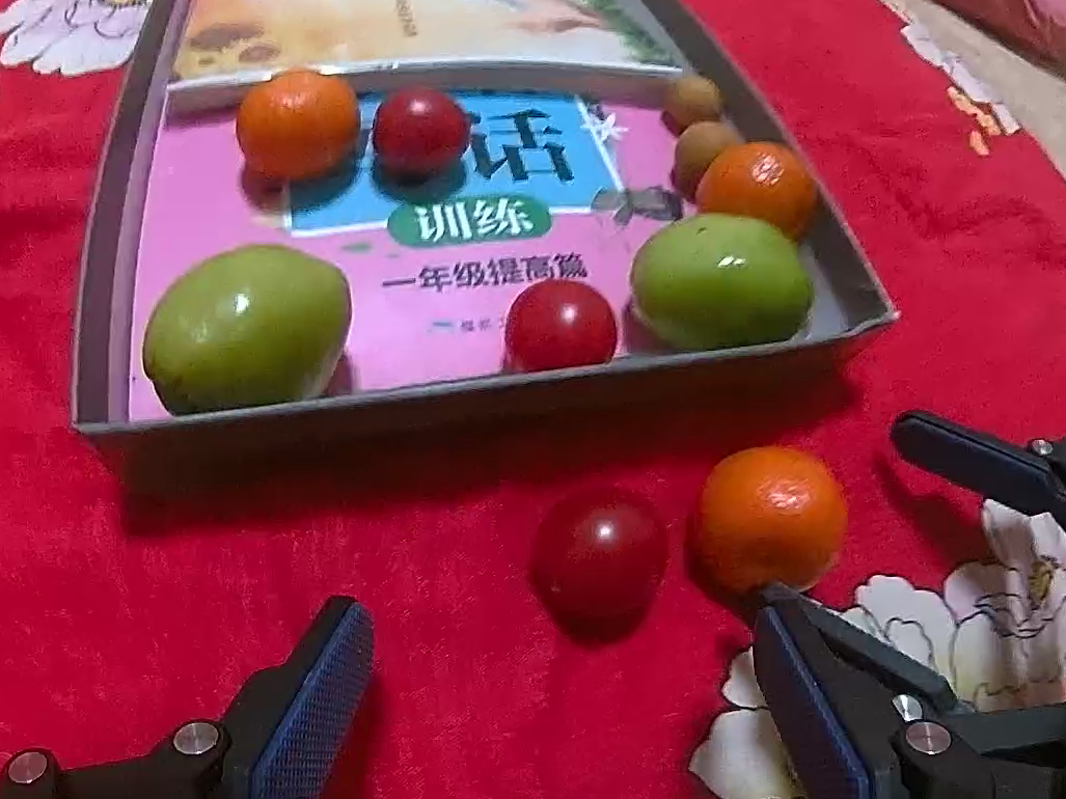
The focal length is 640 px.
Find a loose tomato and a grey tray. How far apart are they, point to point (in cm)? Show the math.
Loose tomato: at (599, 556), depth ≈ 14.3 cm
Grey tray: at (104, 227), depth ≈ 12.9 cm
Gap in the image plane ≈ 15.3 cm
Depth gap = 14.3 - 12.9 = 1.4 cm
Total distance = √(gap in the image plane² + depth gap²) = √(15.3² + 1.4²) = 15.4 cm
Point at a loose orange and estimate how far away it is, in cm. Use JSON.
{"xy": [770, 520], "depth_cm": 15.0}
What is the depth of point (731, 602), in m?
0.166
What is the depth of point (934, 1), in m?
0.510
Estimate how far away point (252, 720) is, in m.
0.077
